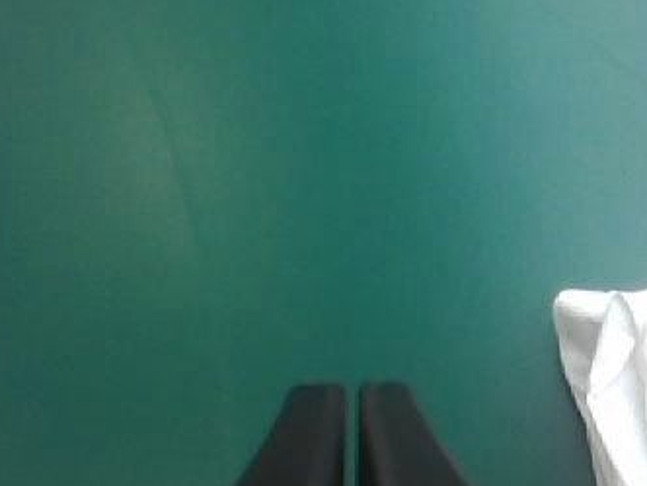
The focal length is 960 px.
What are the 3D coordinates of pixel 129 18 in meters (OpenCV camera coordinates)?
(-0.103, -0.120, 0.513)

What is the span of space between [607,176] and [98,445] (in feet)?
0.85

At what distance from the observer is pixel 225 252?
1.504 feet

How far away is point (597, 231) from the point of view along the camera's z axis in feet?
1.35

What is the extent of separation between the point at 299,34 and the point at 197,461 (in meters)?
0.21

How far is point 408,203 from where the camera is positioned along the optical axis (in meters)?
0.44

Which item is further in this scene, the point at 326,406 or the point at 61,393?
the point at 61,393

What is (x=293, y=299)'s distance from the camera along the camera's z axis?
0.44 metres

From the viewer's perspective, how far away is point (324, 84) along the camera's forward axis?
1.538 ft

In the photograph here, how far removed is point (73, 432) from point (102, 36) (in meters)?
0.21

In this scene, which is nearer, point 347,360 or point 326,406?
point 326,406

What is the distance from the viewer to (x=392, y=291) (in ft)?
1.41

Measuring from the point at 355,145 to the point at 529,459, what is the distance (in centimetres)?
16.2

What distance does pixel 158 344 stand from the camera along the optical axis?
0.46 metres

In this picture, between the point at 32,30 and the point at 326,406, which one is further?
the point at 32,30

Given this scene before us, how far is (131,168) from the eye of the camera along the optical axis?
48.6 centimetres

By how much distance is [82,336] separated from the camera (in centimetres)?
46.7

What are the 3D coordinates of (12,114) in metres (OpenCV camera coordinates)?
(-0.165, -0.069, 0.516)

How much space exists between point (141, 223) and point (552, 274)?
0.20m

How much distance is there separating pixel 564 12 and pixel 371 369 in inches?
7.41

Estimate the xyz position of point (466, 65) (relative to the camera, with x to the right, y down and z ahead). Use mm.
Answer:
(68, -84, 451)
